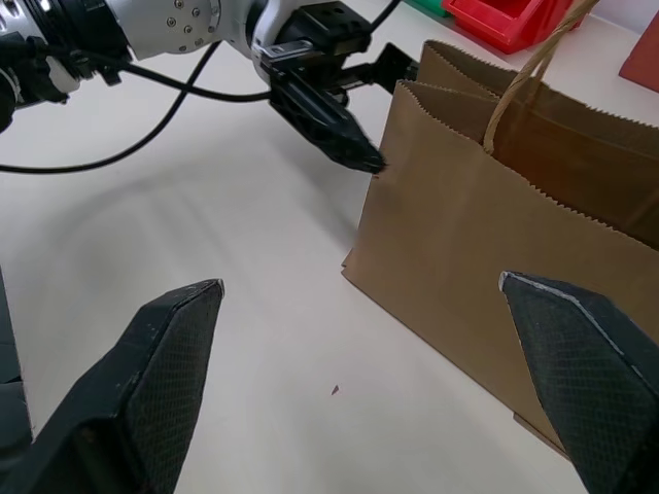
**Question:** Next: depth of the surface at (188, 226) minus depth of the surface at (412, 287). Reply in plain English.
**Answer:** The depth gap between the surface at (412, 287) and the farther surface at (188, 226) is 7.1 cm.

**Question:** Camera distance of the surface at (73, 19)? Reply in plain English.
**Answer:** Seen from the camera, the surface at (73, 19) lies at a depth of 23.2 cm.

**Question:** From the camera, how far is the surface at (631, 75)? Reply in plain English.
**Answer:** Relative to the camera, the surface at (631, 75) sits at a depth of 50.5 cm.

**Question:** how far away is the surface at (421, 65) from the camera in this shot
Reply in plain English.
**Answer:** From the look of it, the surface at (421, 65) is 24.8 cm from the camera.

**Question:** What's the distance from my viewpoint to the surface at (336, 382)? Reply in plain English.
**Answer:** Along the camera's viewing axis, the surface at (336, 382) is 26.0 cm out.

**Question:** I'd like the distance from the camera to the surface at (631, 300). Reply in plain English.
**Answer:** In camera coordinates, the surface at (631, 300) has a depth of 15.6 cm.

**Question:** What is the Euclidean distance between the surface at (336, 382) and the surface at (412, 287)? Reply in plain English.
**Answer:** Measured in 3D, the distance from the surface at (336, 382) to the surface at (412, 287) is 7.8 cm.

